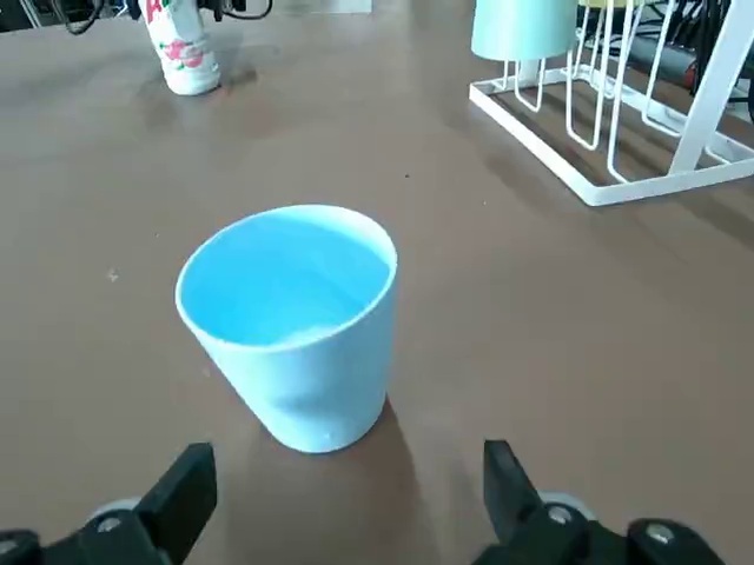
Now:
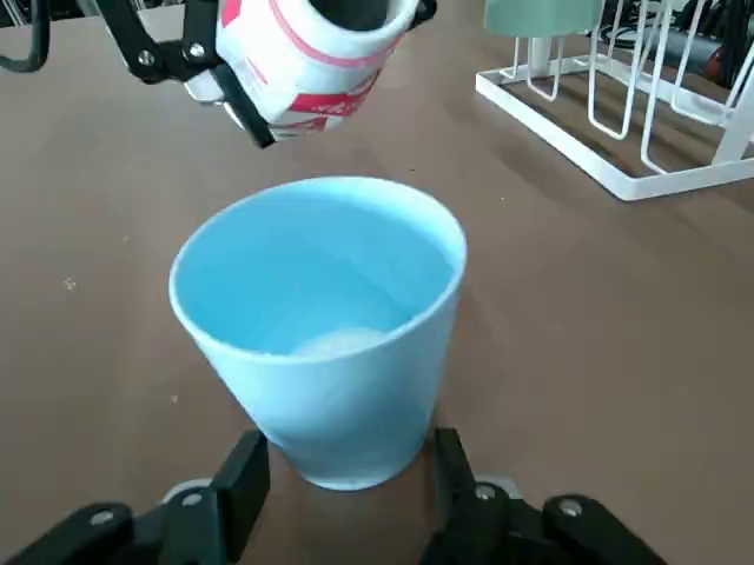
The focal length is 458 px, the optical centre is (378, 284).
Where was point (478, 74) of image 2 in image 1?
[472, 85]
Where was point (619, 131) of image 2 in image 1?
[591, 142]
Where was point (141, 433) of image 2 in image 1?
[178, 395]
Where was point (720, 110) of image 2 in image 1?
[684, 122]
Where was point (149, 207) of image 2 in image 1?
[174, 207]
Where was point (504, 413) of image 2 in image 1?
[469, 382]
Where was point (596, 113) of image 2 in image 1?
[576, 125]
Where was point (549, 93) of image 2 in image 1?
[534, 104]
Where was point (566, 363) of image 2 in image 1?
[522, 343]
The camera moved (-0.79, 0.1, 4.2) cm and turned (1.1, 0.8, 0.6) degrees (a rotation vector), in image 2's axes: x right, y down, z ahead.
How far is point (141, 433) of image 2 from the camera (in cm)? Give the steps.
In image 1: (178, 395)
Lens distortion: small
Corrected for the turn = (178, 395) rotated by (-1.1, -0.8, -0.6) degrees = (171, 407)
Disparity in x = 171 - 141 = 30 px
Pixels from centre = 171 - 378 = -207 px
Depth = (focal length · move right - pixels from centre · move ahead) / disparity = (458 · (-0.79) - (-207) · 4.2) / 30 = (-361.82 - (-869.4)) / 30 = 507.58 / 30 = 16.9 cm
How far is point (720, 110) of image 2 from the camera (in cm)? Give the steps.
In image 1: (684, 122)
Lens distortion: small
Corrected for the turn = (684, 122) rotated by (-1.1, -0.8, -0.6) degrees = (671, 130)
Disparity in x = 671 - 720 = -49 px
Pixels from centre = 671 - 378 = 293 px
Depth = (focal length · move right - pixels from centre · move ahead) / disparity = (458 · (-0.79) - 293 · 4.2) / (-49) = (-361.82 - 1230.6) / (-49) = -1592.42 / (-49) = 32.5 cm
